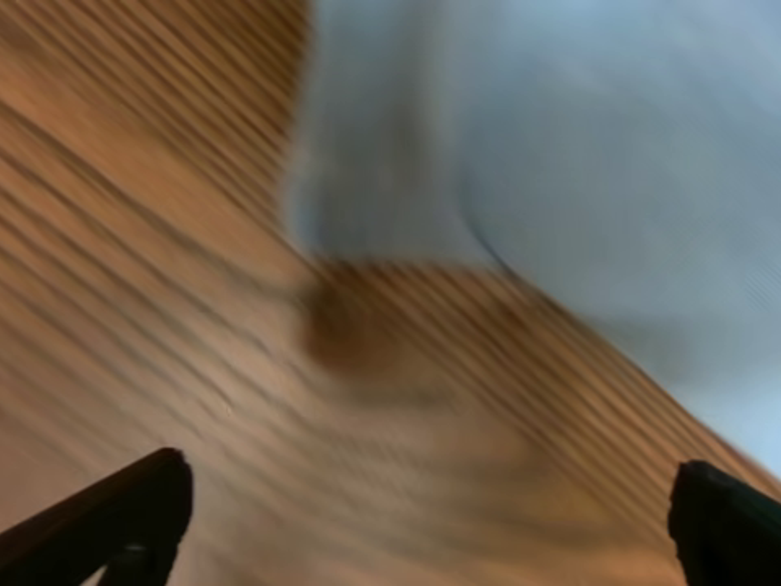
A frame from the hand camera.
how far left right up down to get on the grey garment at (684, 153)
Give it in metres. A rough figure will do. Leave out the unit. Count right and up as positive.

0.05, 0.05

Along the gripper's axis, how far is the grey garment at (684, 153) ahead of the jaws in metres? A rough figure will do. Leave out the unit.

0.05

